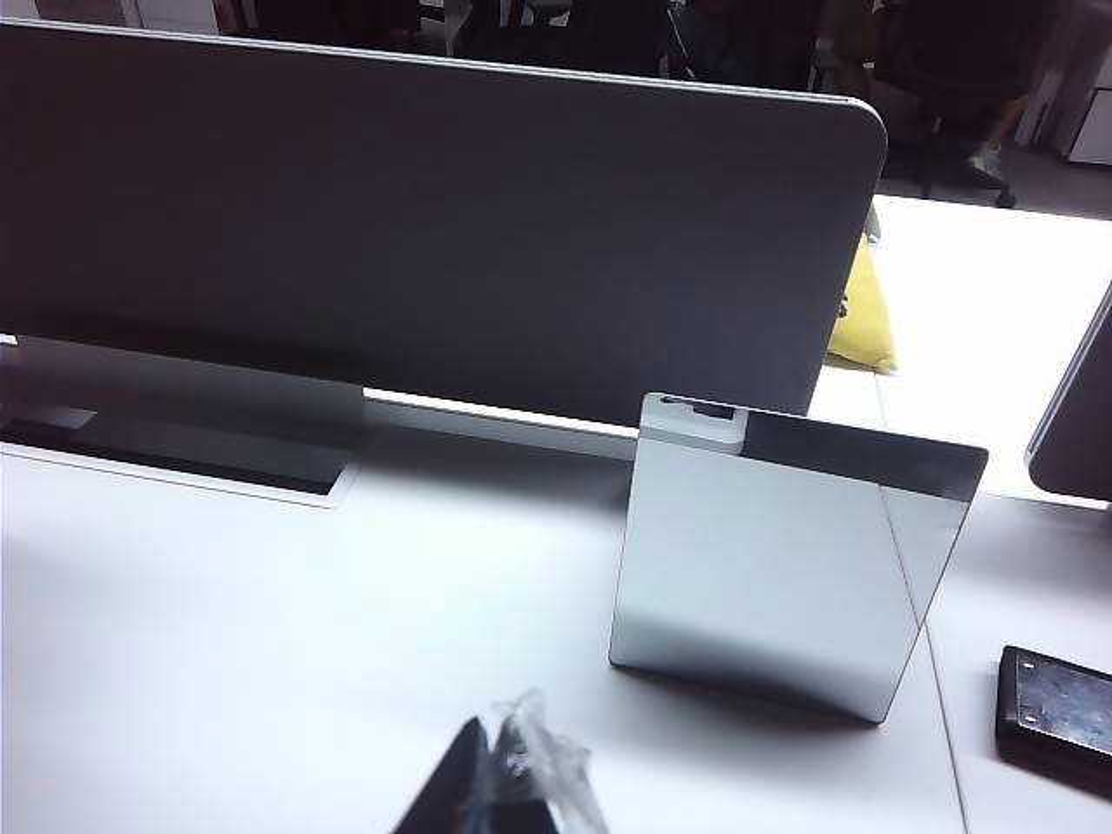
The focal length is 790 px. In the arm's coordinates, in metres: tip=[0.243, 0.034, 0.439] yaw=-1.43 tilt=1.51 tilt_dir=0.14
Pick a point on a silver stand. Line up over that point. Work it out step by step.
Silver stand: pixel (782, 556)
Spot straight below the gripper: below the picture
Gap right in the picture ≈ 0.151 m
Gap up in the picture ≈ 0.310 m
Picture right, in the arm's axes = (cos(yaw), sin(yaw)) = (cos(-1.43), sin(-1.43)) = (0.140, -0.990)
Picture up, in the arm's axes = (-sin(yaw), cos(yaw)) = (0.990, 0.140)
Move = gap right × picture right + gap up × picture up = 0.151 × (0.140, -0.990) + 0.310 × (0.990, 0.140) = (0.328, -0.106) m
Goal = tip + move = (0.243, 0.034) + (0.328, -0.106) = (0.571, -0.072) m
Length of the move = √(0.328² + (-0.106)²) = 0.345 m
Lined up already (within 0.02 m)? 0.345 ≥ 0.02, so no
